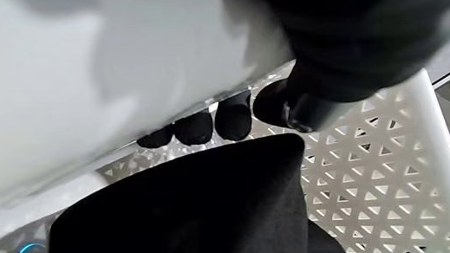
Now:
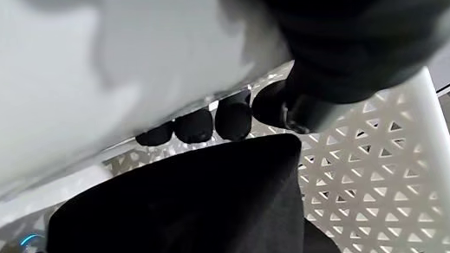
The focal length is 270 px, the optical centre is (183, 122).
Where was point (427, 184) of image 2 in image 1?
[427, 181]
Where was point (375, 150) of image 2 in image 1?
[375, 148]
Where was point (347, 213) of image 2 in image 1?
[349, 212]
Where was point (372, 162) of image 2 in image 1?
[372, 160]
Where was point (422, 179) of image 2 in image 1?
[423, 176]
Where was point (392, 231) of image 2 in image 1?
[394, 229]
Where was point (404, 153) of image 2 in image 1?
[404, 151]
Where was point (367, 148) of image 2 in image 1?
[366, 147]
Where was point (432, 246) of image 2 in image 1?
[435, 243]
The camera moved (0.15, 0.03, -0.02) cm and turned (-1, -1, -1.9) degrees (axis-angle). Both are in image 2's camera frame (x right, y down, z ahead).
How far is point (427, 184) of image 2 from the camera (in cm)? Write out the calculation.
Same point in image 1: (427, 181)
Lens distortion: small
Corrected for the turn = (427, 181) rotated by (1, 1, 1.9) degrees = (433, 185)
Shift in x = 433 - 427 = 6 px, too small to triangulate
Depth ≈ 16.0 cm
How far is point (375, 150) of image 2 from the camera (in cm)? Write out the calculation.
Same point in image 1: (375, 148)
Lens distortion: small
Corrected for the turn = (375, 148) rotated by (1, 1, 1.9) degrees = (381, 150)
Shift in x = 381 - 375 = 6 px, too small to triangulate
Depth ≈ 17.3 cm
